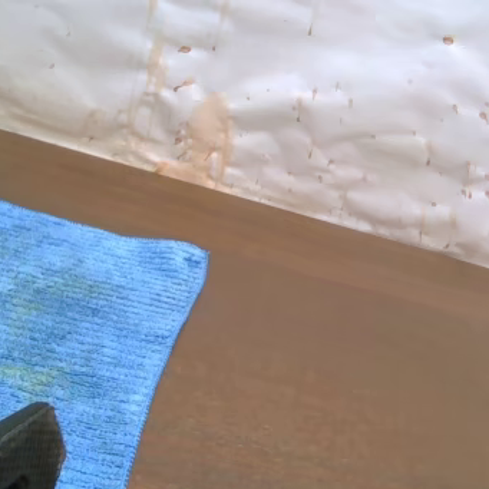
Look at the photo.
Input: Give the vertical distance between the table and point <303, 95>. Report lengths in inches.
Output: 5.6 in
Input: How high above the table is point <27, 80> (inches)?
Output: 2.6 in
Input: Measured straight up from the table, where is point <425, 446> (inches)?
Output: 0.0 in
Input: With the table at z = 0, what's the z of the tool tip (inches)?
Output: 6.7 in
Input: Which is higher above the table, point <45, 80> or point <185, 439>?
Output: Point <45, 80>
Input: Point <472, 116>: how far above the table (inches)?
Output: 6.9 in
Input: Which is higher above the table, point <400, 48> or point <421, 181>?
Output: Point <400, 48>
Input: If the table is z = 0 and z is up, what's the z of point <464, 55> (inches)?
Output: 9.2 in
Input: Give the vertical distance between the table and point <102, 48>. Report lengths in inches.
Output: 5.1 in
